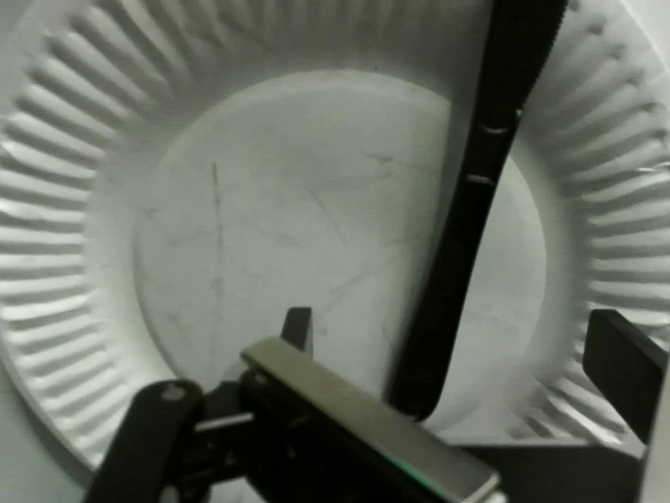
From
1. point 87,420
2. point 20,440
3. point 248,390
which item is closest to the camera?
point 248,390

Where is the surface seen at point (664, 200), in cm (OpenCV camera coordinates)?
(9.9, -1.5, 15.1)

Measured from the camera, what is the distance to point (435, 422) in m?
0.193

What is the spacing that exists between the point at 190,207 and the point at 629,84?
13.6 cm

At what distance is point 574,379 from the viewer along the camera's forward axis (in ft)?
0.594

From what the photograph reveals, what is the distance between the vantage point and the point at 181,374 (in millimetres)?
193

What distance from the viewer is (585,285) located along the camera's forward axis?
169 millimetres

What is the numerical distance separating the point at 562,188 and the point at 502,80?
0.040 m

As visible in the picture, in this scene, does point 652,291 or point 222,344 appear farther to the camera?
point 222,344

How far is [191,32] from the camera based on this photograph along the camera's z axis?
14.9cm

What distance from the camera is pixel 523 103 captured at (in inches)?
5.74

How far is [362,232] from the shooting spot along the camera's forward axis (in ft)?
0.554

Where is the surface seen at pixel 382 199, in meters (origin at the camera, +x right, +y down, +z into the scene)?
(0.015, -0.017, 0.164)

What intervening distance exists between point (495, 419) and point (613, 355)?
0.197ft

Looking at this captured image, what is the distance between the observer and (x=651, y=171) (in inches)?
5.83

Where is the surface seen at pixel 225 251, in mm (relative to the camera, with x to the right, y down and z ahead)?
(-37, 0, 175)

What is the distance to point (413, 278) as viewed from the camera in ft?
0.570

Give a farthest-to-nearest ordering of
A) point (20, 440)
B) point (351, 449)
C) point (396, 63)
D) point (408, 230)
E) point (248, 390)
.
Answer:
1. point (20, 440)
2. point (408, 230)
3. point (396, 63)
4. point (248, 390)
5. point (351, 449)

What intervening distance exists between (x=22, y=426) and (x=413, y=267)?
16.8 centimetres

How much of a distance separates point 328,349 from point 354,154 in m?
0.072

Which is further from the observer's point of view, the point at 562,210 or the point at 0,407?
the point at 0,407

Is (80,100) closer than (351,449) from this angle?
No

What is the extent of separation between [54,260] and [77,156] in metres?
0.036
